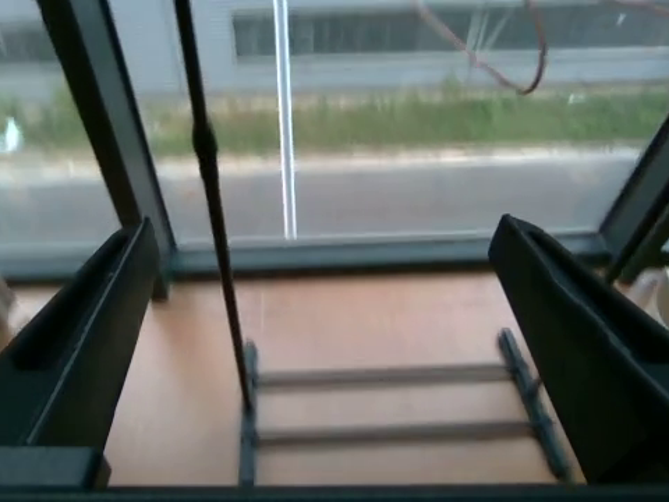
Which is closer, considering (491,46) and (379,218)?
(491,46)

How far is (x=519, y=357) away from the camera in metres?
1.351

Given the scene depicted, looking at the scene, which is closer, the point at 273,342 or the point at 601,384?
the point at 601,384

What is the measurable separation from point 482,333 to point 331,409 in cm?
53.5

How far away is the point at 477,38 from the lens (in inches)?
43.28

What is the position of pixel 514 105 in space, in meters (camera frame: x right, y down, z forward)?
(0.473, -0.386, 1.243)

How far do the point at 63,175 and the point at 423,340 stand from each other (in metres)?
1.145

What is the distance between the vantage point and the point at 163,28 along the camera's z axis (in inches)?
38.60

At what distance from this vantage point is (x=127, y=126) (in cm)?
109.3

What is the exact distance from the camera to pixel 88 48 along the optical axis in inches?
35.63

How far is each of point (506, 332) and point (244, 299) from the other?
0.822 m

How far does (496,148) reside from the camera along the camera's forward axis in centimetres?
134.0

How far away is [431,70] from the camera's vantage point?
1.138 meters

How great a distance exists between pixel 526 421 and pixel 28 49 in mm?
1524

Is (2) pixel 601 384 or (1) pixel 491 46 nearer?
(2) pixel 601 384

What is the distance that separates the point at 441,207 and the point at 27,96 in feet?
4.008

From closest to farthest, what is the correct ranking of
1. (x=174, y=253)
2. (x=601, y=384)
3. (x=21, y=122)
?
(x=601, y=384) < (x=21, y=122) < (x=174, y=253)

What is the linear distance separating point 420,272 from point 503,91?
2.093 feet

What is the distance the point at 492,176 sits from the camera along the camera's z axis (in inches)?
55.91

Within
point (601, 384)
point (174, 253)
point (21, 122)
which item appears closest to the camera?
point (601, 384)

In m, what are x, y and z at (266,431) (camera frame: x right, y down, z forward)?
(-0.178, 0.469, 1.162)

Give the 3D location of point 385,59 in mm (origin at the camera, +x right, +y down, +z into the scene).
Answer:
(119, -462, 1104)

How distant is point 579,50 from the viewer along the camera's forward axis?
1.137 m
